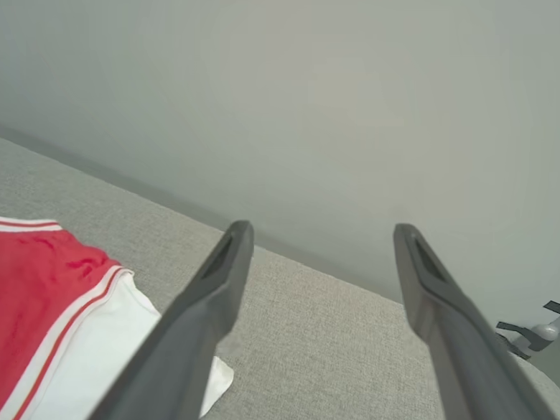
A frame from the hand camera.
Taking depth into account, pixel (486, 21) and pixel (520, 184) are 209 millimetres apart.
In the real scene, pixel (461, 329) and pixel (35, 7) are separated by 675 millimetres, point to point.
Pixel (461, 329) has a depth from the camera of 69 millimetres.
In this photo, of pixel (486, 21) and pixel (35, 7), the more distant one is pixel (35, 7).
